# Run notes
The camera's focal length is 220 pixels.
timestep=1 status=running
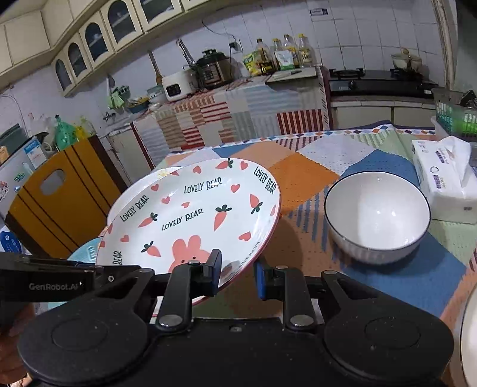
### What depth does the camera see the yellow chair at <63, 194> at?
~52cm

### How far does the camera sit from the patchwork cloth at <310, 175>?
~36cm

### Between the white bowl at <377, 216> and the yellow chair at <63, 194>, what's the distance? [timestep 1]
~75cm

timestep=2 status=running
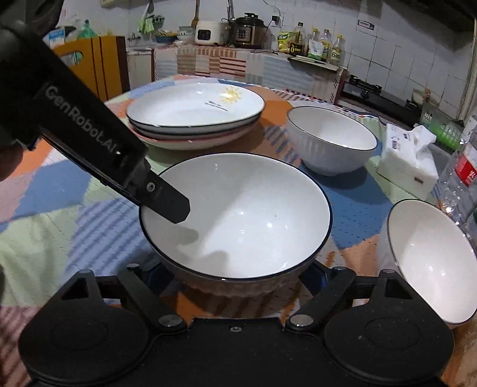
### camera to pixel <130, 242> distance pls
~18cm

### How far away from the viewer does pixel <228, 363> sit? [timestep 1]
~4cm

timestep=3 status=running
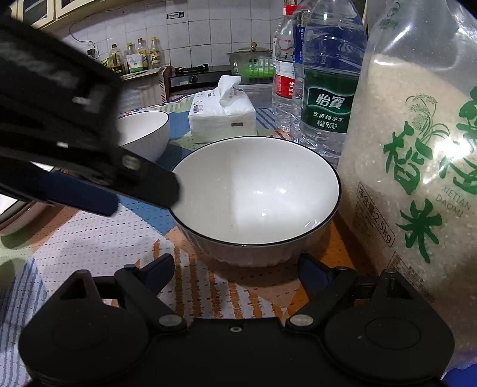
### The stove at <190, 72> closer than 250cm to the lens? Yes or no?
yes

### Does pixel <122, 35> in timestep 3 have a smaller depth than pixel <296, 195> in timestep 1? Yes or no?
no

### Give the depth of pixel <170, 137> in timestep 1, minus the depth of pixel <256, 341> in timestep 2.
142cm

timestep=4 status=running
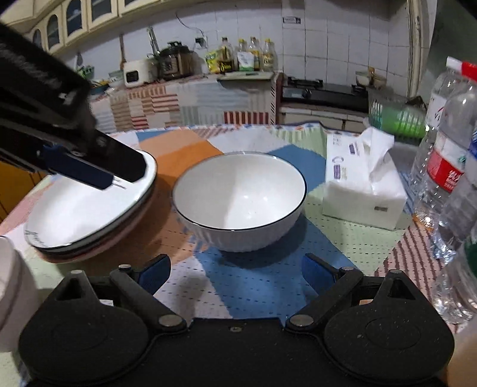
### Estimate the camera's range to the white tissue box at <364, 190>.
~20cm

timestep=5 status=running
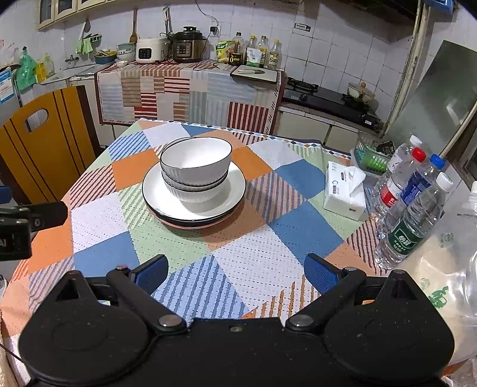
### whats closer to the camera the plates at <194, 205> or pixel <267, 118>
the plates at <194, 205>

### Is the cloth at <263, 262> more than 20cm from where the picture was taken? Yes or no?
yes

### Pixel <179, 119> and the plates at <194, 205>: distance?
~123cm

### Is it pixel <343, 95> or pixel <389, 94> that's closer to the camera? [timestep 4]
pixel <389, 94>

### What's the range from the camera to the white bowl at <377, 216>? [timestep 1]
~23cm

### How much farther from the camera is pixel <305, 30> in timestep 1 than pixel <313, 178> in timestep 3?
90cm

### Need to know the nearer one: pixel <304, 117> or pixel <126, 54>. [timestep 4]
pixel <304, 117>

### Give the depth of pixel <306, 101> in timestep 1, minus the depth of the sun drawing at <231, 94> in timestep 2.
69cm

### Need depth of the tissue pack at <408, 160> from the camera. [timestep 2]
~24cm

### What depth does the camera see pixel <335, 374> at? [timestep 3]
~4cm

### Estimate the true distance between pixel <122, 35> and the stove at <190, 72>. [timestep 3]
~65cm

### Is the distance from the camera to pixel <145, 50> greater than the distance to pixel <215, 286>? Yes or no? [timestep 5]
yes

